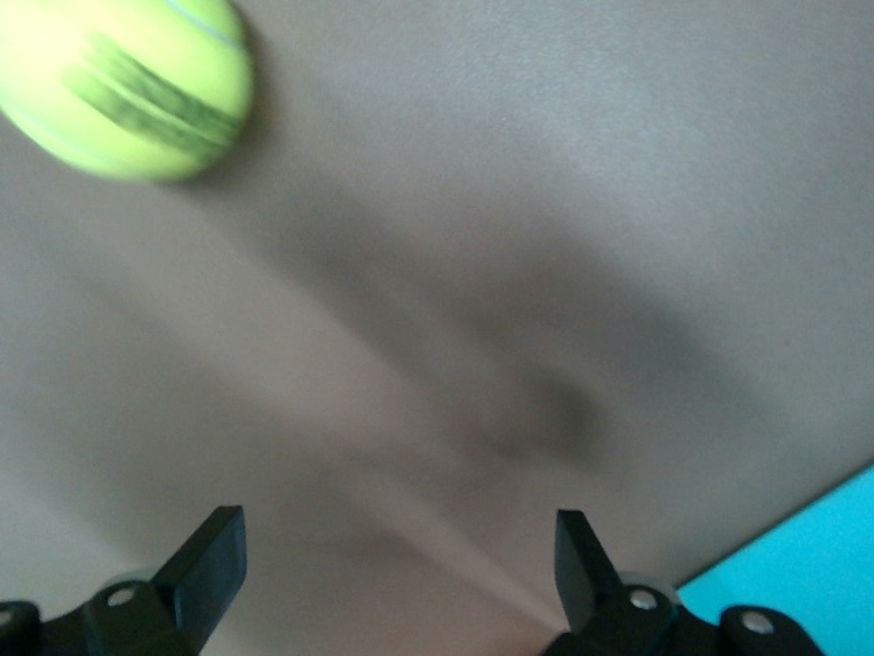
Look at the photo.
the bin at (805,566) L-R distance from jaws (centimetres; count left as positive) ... -14.7
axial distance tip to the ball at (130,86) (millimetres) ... 5
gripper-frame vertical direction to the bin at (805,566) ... down
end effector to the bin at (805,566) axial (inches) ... 1.1
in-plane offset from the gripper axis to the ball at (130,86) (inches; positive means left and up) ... +3.1, +5.2
